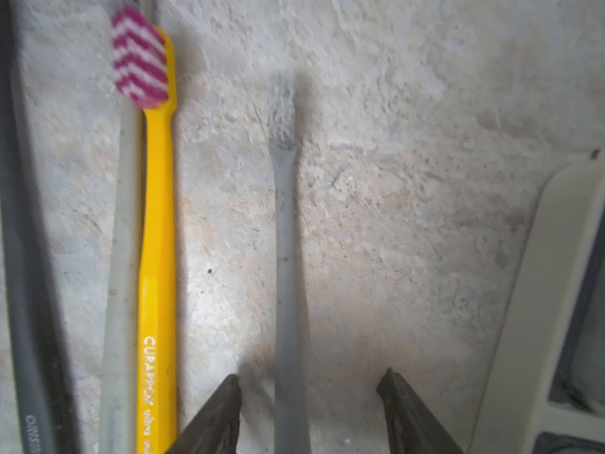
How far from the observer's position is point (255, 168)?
3.84 inches

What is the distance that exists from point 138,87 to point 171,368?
0.292 ft

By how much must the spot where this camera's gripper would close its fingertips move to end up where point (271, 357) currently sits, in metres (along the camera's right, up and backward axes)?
(-0.016, 0.008, -0.005)

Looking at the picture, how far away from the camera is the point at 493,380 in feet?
0.29

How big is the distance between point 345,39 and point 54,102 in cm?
11.2

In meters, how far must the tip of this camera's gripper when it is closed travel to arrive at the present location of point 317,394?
0.007

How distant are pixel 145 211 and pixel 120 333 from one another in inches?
1.67

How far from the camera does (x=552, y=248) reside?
3.13 inches

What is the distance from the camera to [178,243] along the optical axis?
0.10 metres

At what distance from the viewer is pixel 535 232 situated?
0.282 feet

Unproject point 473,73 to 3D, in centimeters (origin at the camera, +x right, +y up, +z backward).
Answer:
(6.2, 5.1, -9.2)

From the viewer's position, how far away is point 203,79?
0.324ft

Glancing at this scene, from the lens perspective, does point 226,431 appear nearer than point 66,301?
Yes

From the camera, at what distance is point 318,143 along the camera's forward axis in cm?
9.6

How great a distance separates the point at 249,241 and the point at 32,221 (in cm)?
8.2

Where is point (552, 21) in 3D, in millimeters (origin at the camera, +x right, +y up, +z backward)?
(89, 68, -91)

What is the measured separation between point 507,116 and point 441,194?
0.04m

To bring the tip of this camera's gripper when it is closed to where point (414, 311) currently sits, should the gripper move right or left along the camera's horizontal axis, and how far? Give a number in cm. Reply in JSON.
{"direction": "right", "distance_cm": 3.8}

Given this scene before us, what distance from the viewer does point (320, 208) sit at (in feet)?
0.32

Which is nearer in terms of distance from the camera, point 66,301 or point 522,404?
point 522,404

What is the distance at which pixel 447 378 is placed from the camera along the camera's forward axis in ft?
0.30

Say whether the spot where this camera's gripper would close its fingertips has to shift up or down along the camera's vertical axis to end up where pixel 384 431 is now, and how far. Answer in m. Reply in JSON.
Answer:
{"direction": "down", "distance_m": 0.018}

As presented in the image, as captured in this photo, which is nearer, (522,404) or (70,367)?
(522,404)

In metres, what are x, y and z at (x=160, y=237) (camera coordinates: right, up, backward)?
(-0.050, -0.004, -0.091)

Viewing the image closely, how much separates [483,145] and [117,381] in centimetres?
15.6
